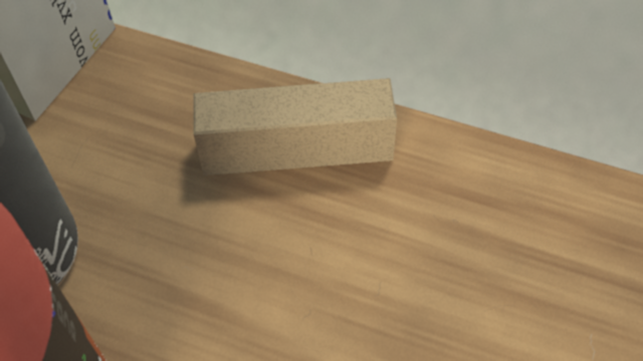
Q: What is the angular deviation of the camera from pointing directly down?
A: 32 deg
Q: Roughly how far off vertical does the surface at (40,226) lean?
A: 0 deg
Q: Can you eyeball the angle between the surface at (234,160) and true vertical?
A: 0 deg
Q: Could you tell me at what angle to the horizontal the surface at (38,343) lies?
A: 90 deg
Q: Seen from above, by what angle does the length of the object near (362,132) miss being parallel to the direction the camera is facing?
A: 87 deg
